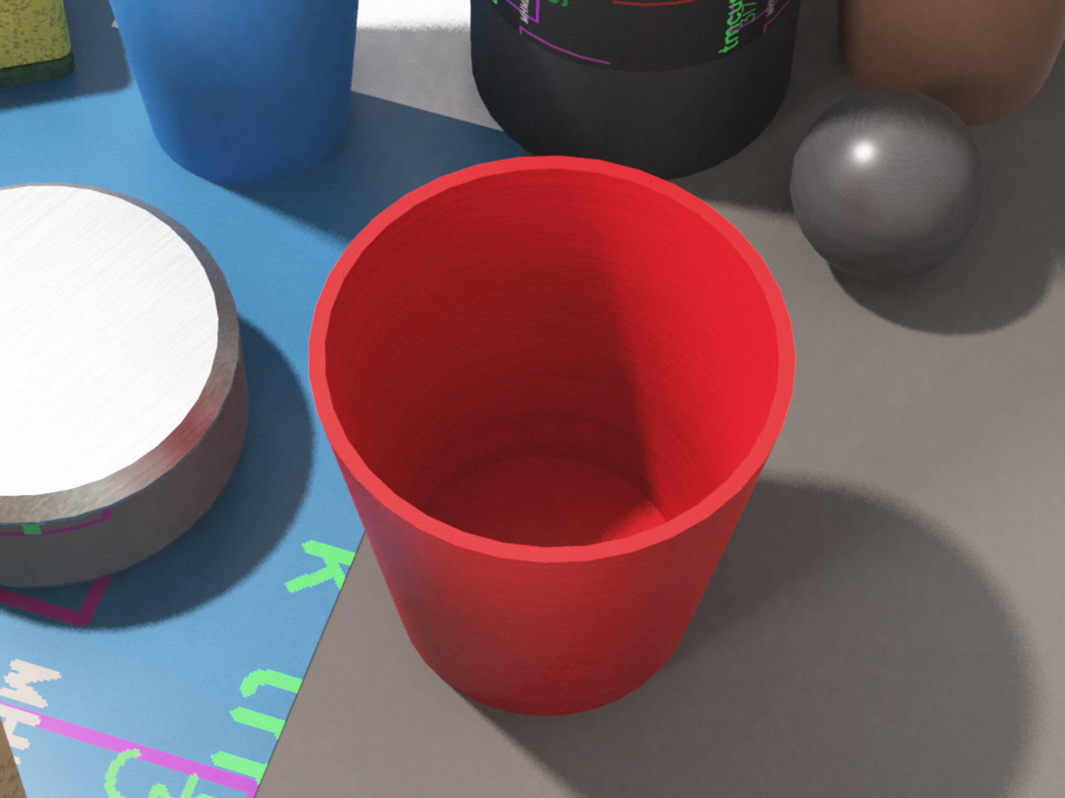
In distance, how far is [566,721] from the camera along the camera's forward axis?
1.906 feet

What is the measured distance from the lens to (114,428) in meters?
0.576

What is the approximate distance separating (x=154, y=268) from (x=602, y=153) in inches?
4.35

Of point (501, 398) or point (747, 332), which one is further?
point (501, 398)

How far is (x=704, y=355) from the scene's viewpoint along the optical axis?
1.843 feet

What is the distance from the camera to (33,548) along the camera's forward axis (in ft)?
1.894

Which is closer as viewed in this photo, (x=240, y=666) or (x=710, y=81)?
(x=240, y=666)

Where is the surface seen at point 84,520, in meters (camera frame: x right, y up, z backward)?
(-0.090, -0.025, -0.572)

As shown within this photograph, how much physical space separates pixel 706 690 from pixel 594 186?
4.32 inches

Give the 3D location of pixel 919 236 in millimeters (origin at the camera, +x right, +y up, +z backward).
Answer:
(83, 35, -611)

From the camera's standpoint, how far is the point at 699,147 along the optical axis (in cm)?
64.8

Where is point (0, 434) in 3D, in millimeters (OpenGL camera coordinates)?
(-107, -7, -575)

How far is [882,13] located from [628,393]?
11.4 centimetres

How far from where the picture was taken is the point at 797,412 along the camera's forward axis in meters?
0.621

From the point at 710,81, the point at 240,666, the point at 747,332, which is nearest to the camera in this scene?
the point at 747,332

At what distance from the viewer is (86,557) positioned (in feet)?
1.914

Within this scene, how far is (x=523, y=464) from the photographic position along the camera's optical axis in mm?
609

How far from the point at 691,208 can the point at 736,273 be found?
0.015 meters

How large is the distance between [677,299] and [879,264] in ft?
0.246

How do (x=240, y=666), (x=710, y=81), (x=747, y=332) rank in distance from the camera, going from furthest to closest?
(x=710, y=81) → (x=240, y=666) → (x=747, y=332)

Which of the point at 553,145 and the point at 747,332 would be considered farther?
the point at 553,145

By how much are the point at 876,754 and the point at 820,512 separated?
5.8 cm

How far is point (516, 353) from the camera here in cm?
58.5
